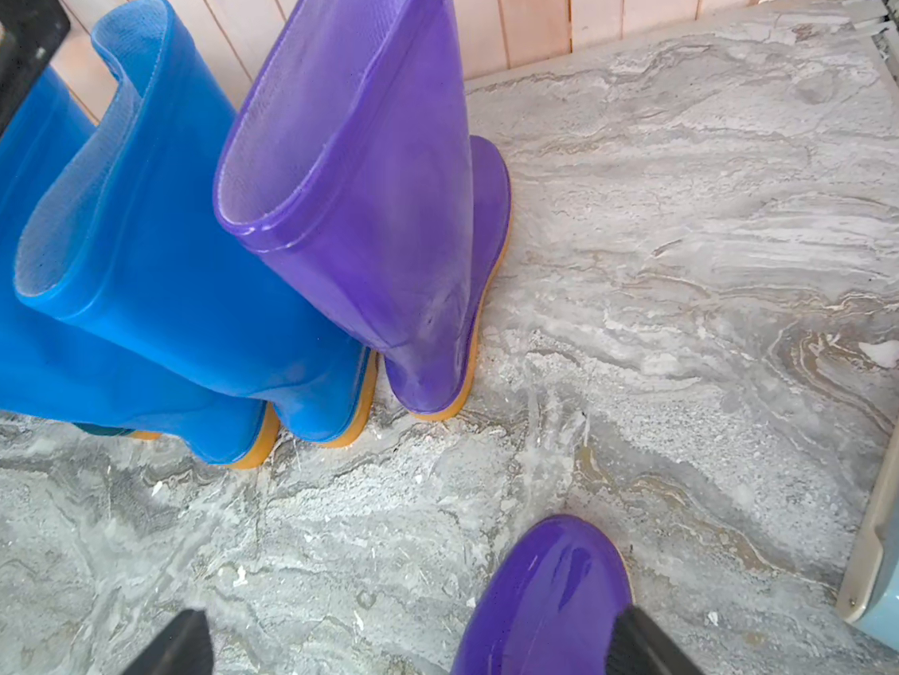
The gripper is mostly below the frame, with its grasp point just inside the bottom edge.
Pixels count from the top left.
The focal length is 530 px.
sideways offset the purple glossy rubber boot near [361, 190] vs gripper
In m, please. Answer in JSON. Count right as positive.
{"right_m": -0.022}
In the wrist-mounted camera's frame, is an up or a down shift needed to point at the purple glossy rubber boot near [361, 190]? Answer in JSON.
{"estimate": "up"}
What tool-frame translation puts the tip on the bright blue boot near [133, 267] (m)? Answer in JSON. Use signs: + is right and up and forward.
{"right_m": -0.114, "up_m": 0.015, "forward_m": 0.140}
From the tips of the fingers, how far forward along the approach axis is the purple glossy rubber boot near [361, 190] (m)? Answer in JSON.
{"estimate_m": 0.152}
